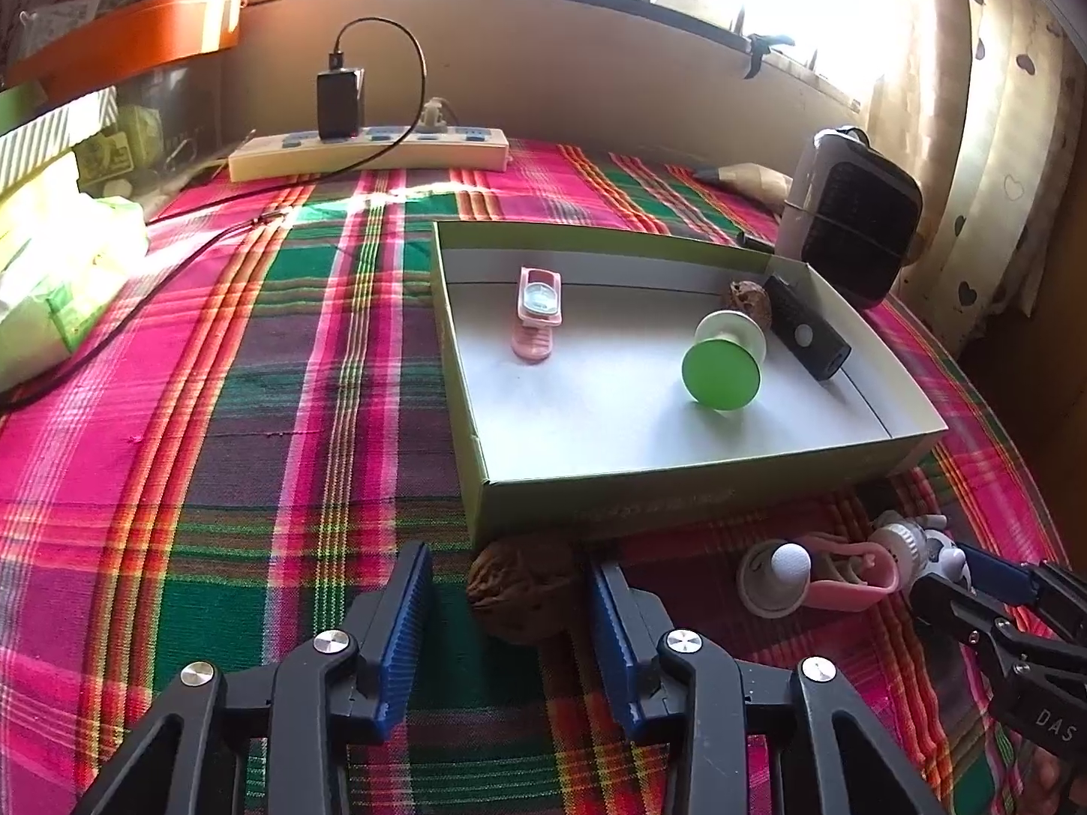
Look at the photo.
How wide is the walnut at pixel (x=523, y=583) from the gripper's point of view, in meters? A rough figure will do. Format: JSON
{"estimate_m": 0.03}
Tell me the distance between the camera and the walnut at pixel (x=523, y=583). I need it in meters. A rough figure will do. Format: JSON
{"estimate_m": 0.11}
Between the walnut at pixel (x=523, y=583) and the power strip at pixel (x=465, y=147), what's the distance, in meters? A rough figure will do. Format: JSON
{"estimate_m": 0.36}
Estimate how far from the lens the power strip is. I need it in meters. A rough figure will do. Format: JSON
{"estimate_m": 0.34}
